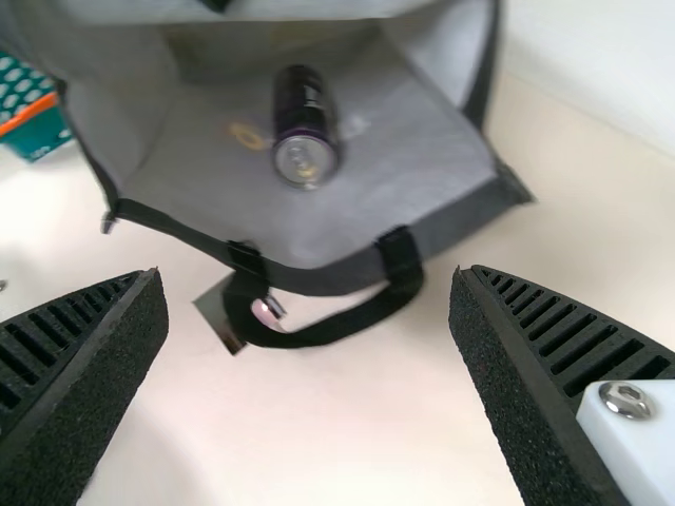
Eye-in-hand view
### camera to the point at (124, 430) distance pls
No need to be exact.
~13 inches.

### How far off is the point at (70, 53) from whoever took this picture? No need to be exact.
~8 inches.

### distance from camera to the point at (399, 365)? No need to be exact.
~13 inches.

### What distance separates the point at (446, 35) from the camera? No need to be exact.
~9 inches.

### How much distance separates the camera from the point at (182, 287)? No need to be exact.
~15 inches.

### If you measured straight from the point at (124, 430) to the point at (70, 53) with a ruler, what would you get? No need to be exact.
~11 inches.

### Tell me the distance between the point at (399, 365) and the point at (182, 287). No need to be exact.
~8 inches.

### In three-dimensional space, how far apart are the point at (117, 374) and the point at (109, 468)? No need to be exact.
~12 inches.

